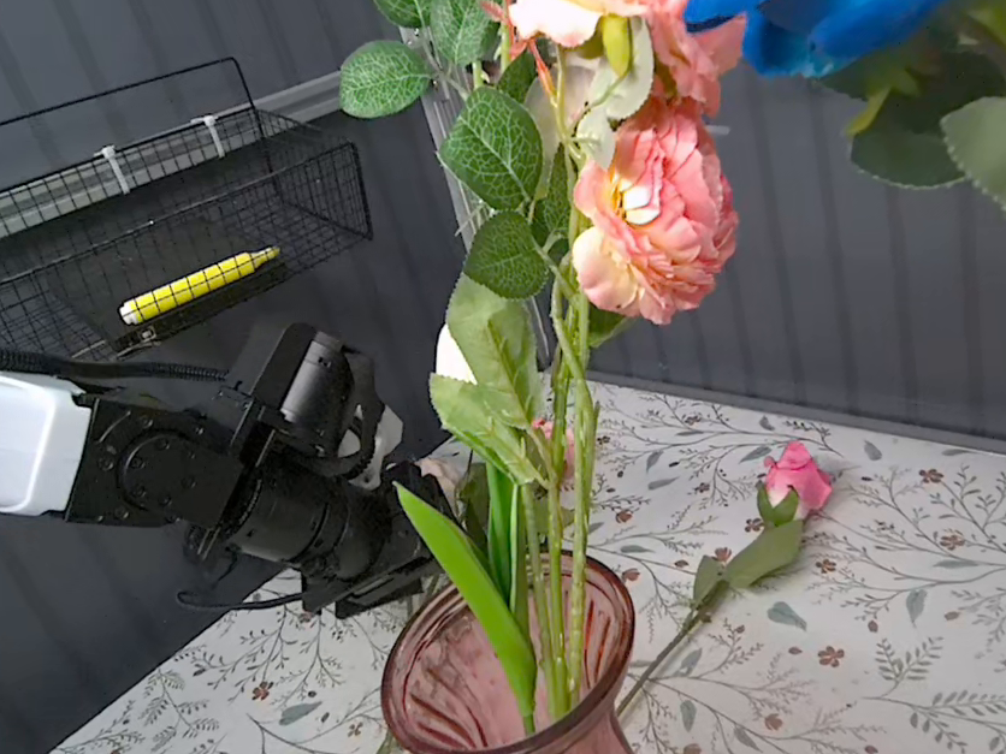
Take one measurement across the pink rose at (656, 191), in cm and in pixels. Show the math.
True size ~ 7.1 cm
Edges: (651, 321), (660, 102)
Size in pixels = sqrt((660 - 651)**2 + (321 - 102)**2) = 219 px
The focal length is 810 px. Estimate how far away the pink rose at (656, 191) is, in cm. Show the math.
Distance = focal length * true size / size in pixels = 810 * 7.1 / 219 = 26.3 cm
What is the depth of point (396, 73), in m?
0.321
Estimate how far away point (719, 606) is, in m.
0.591
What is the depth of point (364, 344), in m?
0.901
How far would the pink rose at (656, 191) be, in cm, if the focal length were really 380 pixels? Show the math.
Distance = focal length * true size / size in pixels = 380 * 7.1 / 219 = 12.3 cm
